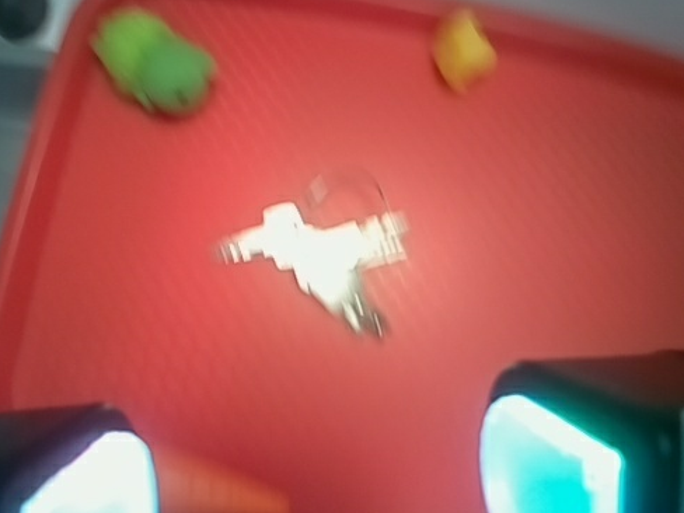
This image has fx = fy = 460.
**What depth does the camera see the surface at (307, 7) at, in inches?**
10.7

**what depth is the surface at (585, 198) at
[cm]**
26.6

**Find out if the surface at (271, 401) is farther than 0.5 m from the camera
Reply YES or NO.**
NO

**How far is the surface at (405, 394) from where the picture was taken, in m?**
0.241

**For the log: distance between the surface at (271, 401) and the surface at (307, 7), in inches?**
8.9

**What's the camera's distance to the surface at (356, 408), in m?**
0.238

